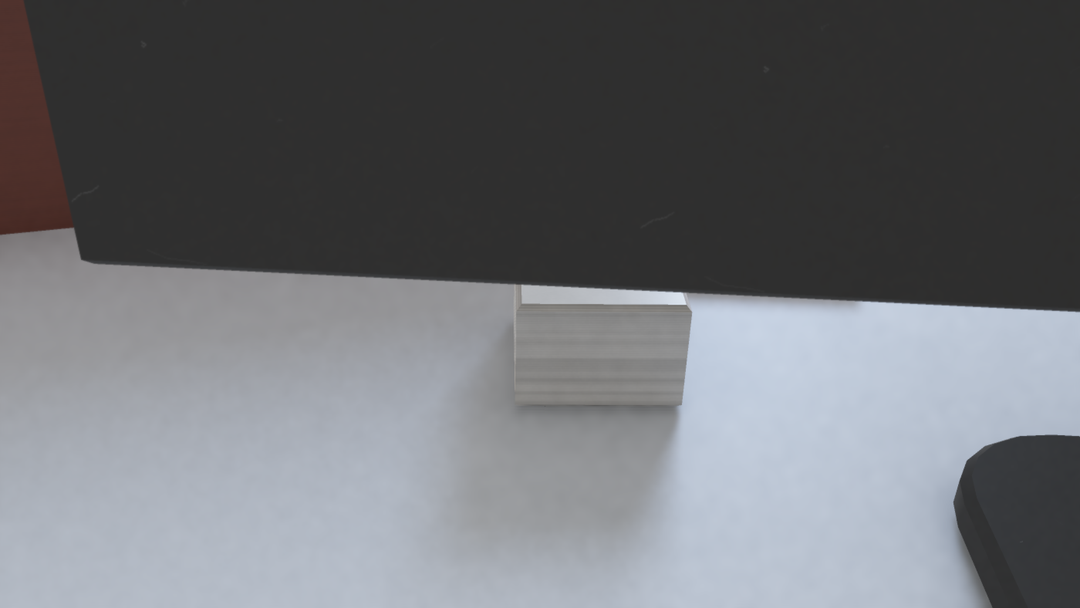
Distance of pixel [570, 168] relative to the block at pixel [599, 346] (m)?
0.133 meters

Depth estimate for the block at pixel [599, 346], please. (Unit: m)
0.243 meters

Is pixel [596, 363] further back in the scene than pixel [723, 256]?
yes

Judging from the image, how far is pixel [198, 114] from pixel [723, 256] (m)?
0.060 meters

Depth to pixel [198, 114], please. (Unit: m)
0.112 meters

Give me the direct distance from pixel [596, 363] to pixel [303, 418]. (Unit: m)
0.071 meters

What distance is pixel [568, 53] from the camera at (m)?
0.107 meters

